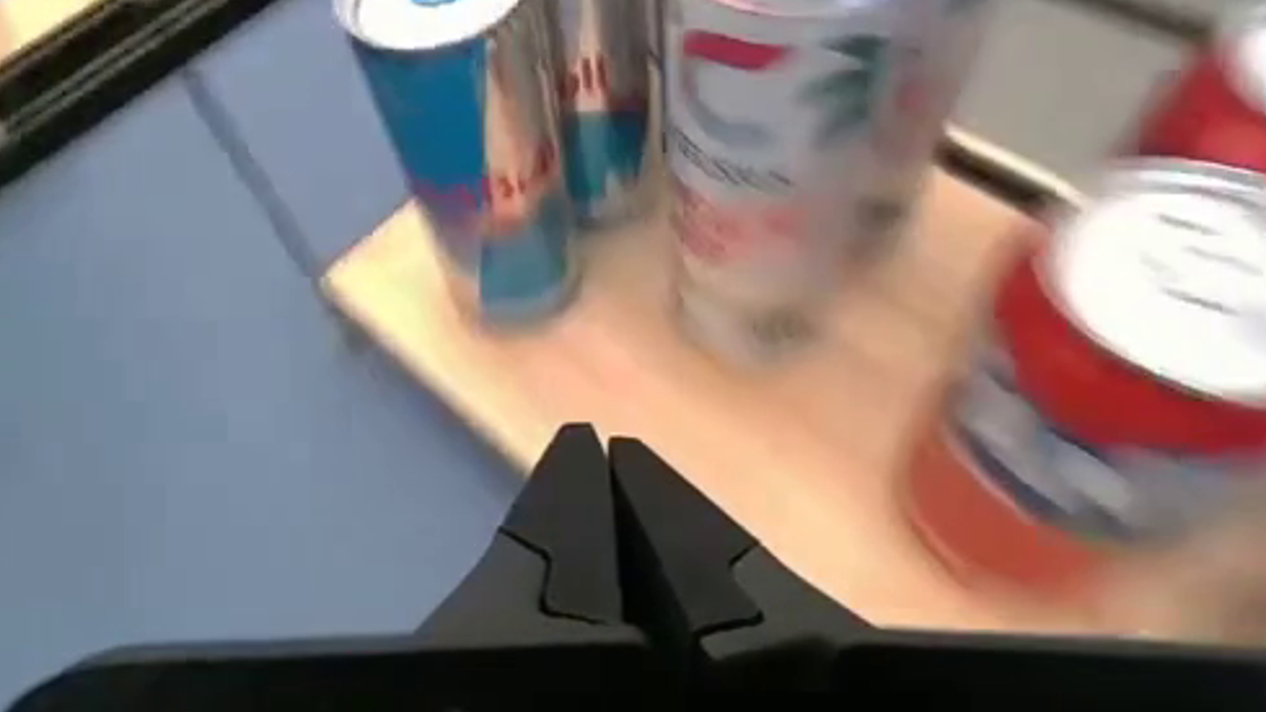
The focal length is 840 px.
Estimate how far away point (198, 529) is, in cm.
34.7
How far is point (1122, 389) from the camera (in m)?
0.155
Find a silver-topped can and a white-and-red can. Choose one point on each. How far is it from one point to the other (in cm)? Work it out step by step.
Silver-topped can: pixel (441, 6), depth ≈ 21.4 cm
White-and-red can: pixel (1143, 402), depth ≈ 15.4 cm
Offset in the image plane ≈ 16.7 cm
Depth offset = 21.4 - 15.4 = 6.0 cm
Distance = √(offset in the image plane² + depth offset²) = √(16.7² + 6.0²) = 17.7 cm
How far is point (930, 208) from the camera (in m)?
0.316
